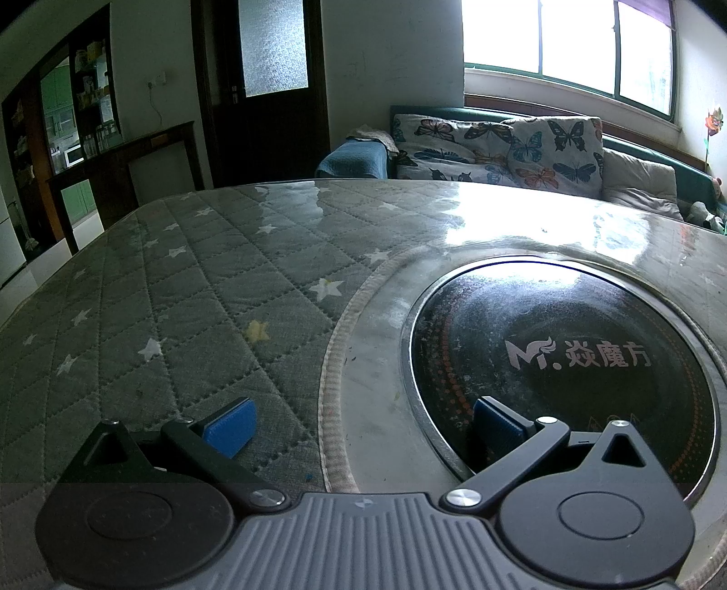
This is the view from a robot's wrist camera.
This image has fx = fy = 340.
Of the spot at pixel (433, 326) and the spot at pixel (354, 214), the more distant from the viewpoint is the spot at pixel (354, 214).
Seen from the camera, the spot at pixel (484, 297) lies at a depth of 24.0 cm.
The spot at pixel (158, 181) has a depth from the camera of 206.4 cm.
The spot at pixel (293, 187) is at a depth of 47.0 cm.
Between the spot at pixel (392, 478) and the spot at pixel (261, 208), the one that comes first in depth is the spot at pixel (392, 478).
